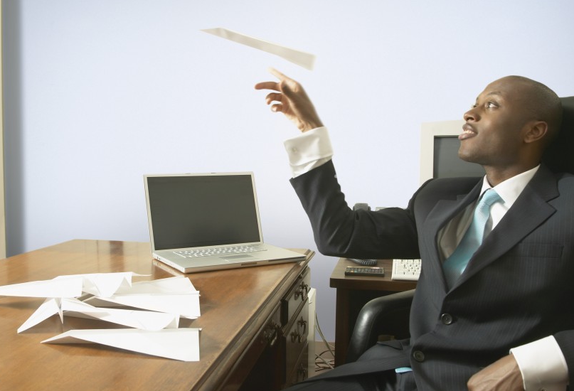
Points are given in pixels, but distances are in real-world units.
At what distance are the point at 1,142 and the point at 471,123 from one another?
2669 mm

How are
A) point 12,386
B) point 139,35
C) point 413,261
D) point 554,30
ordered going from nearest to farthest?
point 12,386 < point 413,261 < point 554,30 < point 139,35

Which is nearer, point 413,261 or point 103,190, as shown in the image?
point 413,261

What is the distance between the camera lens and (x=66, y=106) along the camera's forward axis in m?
2.93

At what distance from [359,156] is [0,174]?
2074 millimetres

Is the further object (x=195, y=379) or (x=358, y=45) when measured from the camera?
(x=358, y=45)

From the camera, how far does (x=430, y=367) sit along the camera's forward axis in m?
1.17

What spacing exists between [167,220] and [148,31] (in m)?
1.48

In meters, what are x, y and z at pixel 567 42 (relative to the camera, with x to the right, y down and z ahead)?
(1.26, -0.69, 2.36)

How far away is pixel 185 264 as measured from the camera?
149 cm

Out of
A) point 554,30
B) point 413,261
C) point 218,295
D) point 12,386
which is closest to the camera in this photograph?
point 12,386

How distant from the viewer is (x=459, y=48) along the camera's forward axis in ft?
8.08

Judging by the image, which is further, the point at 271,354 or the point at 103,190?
the point at 103,190

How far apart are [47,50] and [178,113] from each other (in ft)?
2.96

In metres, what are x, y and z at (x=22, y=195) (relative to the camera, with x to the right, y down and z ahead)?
(-1.59, 0.00, 3.05)

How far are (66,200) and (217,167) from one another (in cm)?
97

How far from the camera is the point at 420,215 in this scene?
144cm

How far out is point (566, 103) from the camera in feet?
4.34

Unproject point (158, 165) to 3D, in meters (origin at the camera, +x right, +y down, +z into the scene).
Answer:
(-0.71, -0.17, 2.83)

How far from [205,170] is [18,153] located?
3.93 feet

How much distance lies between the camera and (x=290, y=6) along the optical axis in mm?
2609

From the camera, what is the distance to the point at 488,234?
4.09ft

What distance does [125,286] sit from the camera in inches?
47.6
